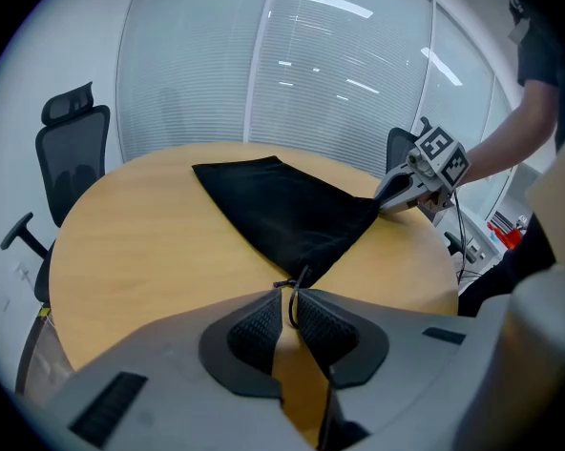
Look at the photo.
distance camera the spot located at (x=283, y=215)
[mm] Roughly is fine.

191

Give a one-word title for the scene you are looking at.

Teamwork

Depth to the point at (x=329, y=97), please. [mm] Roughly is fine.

622

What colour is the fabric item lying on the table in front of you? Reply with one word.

Black

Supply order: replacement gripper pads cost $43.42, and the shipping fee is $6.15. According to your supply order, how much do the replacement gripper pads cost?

The replacement gripper pads cost $43.42.

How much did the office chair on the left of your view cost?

Can't tell from the photo.

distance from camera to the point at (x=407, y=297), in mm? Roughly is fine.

114

